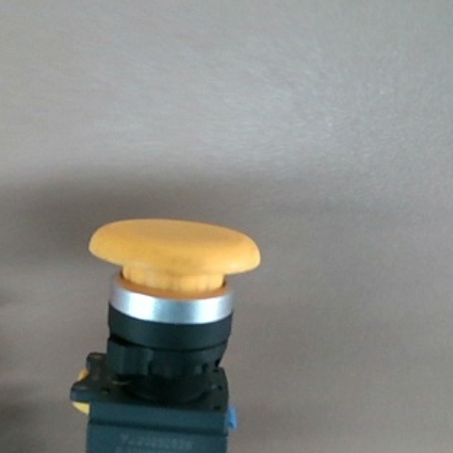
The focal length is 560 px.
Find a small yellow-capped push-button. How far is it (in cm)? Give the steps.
Location: (176, 259)
Edges: (102, 258), (259, 258)
Size in the image = 259 - 102 = 157 px
True size: about 3.7 cm
Depth = focal length * true size / size in the image = 560 * 3.7 / 157 = 13.2 cm
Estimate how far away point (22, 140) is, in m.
0.191
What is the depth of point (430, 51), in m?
0.188
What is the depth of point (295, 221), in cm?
19.9
